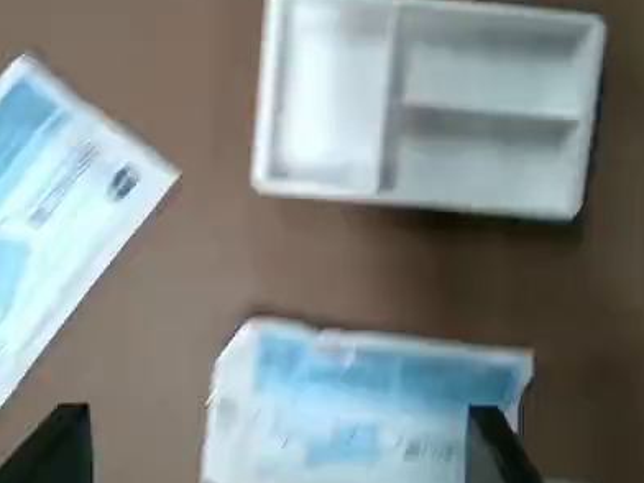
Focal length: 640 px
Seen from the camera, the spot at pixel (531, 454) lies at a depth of 20.5 in.
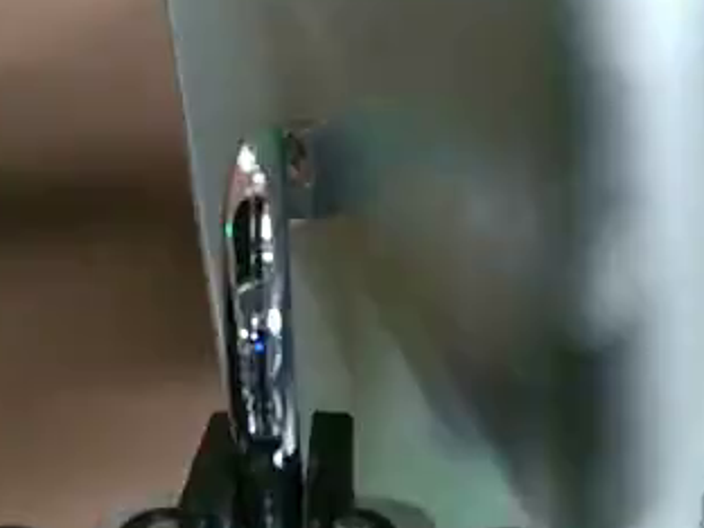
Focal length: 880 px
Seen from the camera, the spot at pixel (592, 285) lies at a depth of 4.4 in.
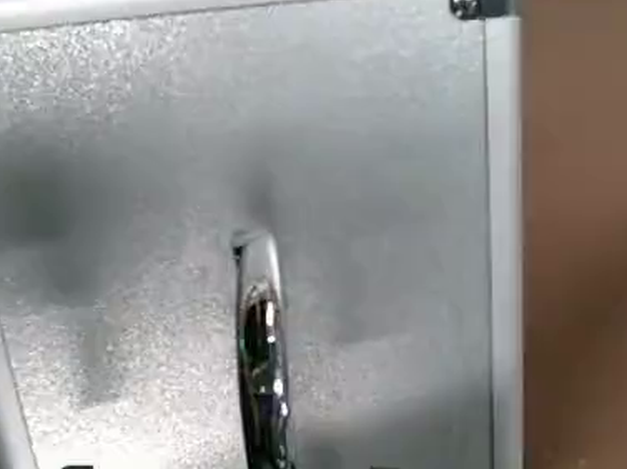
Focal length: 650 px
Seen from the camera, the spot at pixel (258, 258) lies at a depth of 6.3 in.
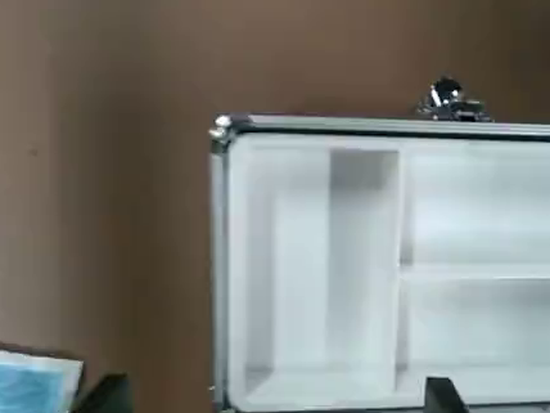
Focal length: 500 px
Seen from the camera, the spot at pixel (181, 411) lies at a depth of 14.6 in.
